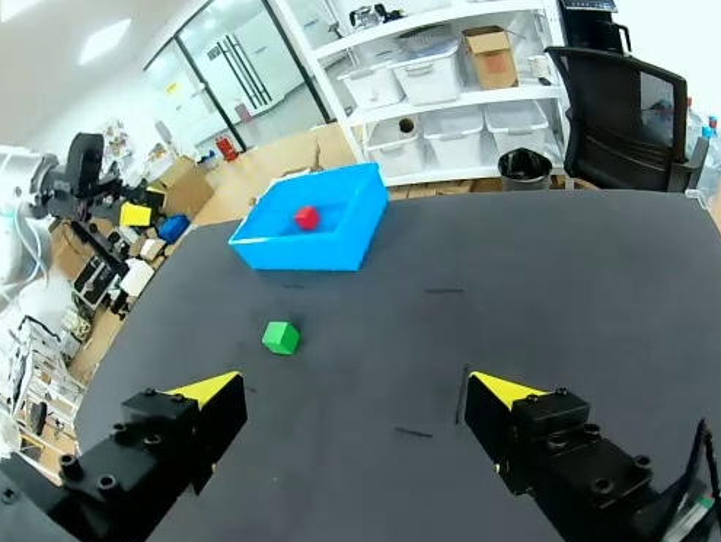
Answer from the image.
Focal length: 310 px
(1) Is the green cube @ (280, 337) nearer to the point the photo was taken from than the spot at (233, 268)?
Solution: Yes.
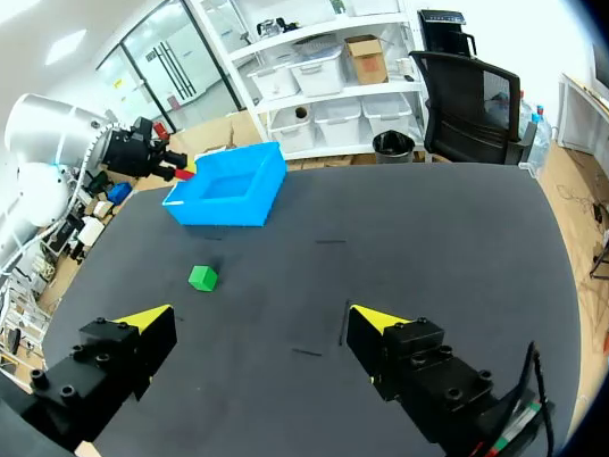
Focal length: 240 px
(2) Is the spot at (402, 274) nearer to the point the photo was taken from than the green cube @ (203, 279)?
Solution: Yes.
